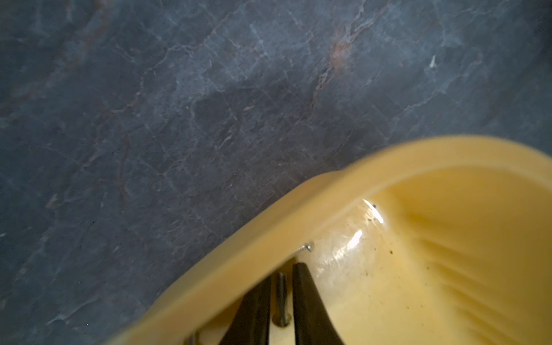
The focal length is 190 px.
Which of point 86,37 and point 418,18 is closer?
point 86,37

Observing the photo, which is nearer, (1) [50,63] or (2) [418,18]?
(1) [50,63]

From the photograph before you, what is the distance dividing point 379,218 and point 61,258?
0.155 meters

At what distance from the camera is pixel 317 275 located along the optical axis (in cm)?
10.0

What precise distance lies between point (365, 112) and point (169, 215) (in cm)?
11.2

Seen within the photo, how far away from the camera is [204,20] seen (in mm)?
91

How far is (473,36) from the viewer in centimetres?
11.2

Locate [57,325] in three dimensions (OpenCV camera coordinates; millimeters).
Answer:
(-101, 68, 88)

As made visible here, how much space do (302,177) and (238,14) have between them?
8.1 centimetres

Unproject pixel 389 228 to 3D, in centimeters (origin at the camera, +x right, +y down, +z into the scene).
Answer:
(6.1, 3.1, 10.5)

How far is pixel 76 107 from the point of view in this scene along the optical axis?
0.086 m

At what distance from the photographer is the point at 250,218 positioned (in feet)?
0.321

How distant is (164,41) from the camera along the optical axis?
8.9cm

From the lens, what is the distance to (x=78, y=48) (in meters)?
0.085

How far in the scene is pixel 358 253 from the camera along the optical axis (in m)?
0.103

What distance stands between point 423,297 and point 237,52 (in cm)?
16.0
